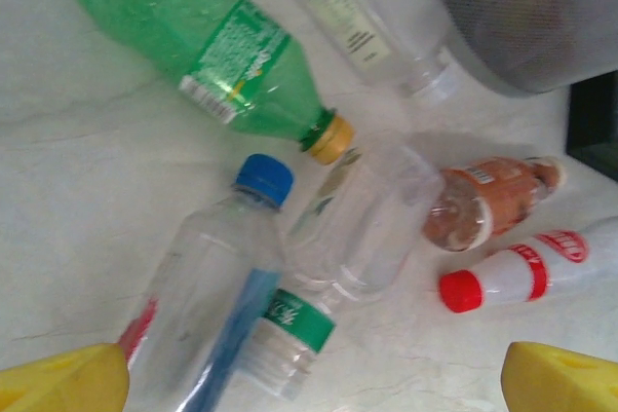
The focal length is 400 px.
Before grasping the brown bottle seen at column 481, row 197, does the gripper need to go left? no
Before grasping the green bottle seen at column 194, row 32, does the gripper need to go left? yes
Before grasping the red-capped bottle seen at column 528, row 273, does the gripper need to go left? no
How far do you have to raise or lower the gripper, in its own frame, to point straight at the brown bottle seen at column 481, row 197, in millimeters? down 30
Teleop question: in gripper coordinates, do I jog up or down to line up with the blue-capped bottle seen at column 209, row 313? down
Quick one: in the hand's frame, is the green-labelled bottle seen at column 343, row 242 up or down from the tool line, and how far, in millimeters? down 38
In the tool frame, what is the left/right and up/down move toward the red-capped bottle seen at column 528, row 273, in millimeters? right 163 and down 101
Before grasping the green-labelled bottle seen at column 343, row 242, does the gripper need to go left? no
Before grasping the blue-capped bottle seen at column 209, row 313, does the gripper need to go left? yes
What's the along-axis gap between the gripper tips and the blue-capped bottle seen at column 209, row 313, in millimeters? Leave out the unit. 79
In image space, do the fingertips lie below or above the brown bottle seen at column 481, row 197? below
